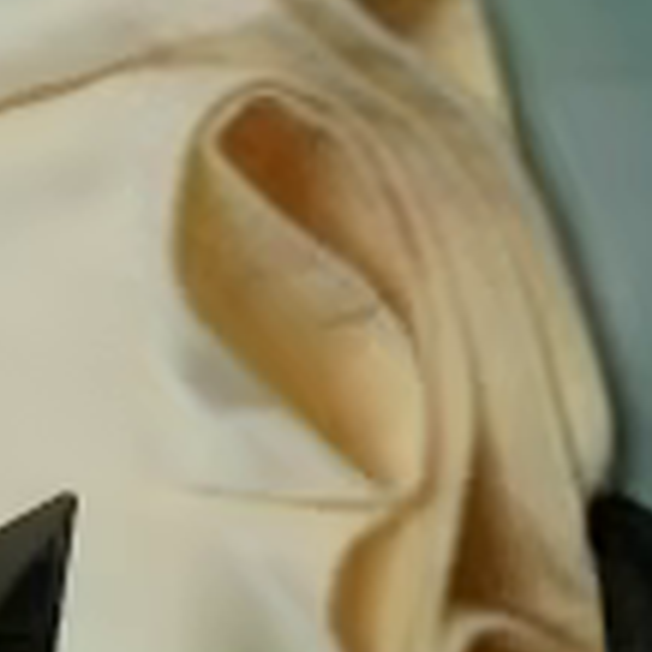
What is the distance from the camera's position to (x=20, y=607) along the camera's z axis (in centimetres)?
16.9

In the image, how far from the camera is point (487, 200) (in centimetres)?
16.7

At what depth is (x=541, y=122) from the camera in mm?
162

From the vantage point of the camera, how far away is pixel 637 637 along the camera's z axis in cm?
17.7

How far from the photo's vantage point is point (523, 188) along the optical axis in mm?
164

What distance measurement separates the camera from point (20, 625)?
6.67 inches

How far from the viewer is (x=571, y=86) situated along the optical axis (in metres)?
0.157

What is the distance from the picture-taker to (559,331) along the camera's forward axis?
17.1cm
